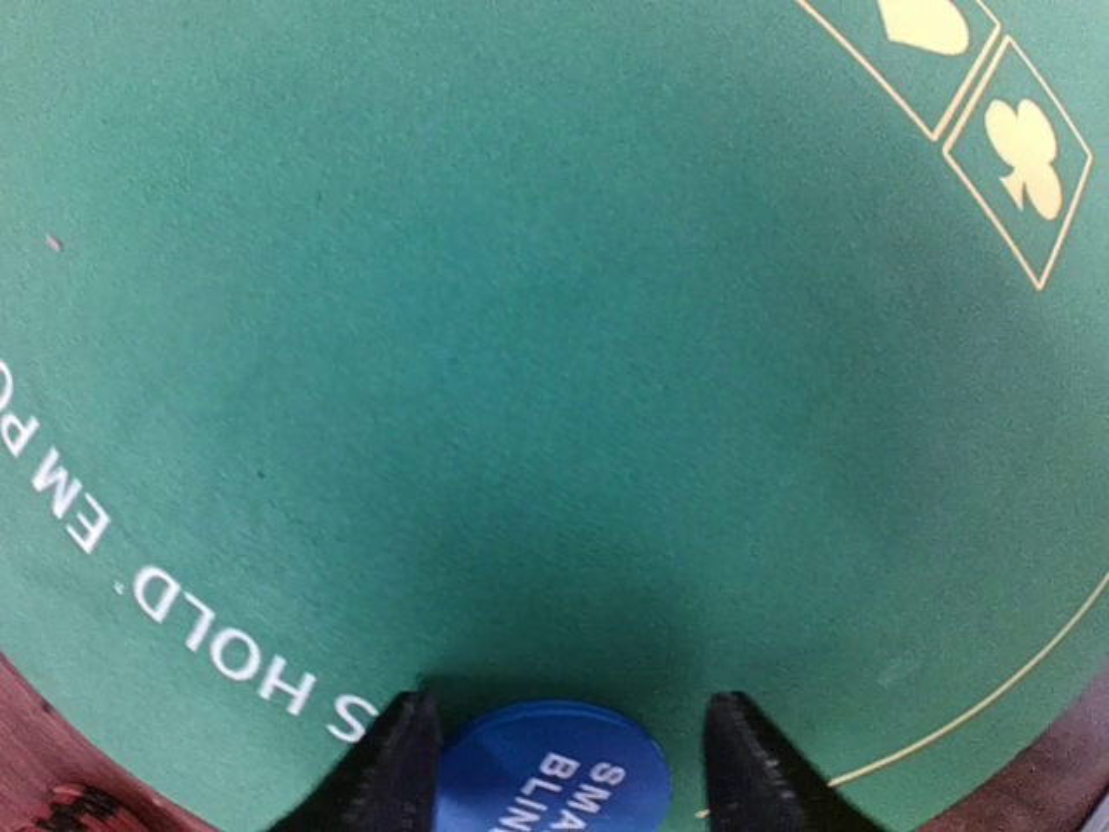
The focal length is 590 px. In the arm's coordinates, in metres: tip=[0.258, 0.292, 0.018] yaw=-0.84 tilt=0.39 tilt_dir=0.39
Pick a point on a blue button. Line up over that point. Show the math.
Blue button: at (538, 767)
Going straight down, the gripper lands at: (570, 721)
Offset right in the image ≈ -0.006 m
Offset up in the image ≈ -0.010 m
Image right, in the arm's axes = (cos(yaw), sin(yaw)) = (cos(-0.84), sin(-0.84)) = (0.667, -0.745)
Image up, in the arm's axes = (-sin(yaw), cos(yaw)) = (0.745, 0.667)
Move = offset right × image right + offset up × image up = -0.006 × (0.667, -0.745) + (-0.010) × (0.745, 0.667) = (-0.011, -0.002) m
New position = tip + move = (0.258, 0.292) + (-0.011, -0.002) = (0.247, 0.290) m
Length of the move = √((-0.011)² + (-0.002)²) = 0.011 m
Lined up already (within 0.02 m)? 0.011 < 0.02, so yes
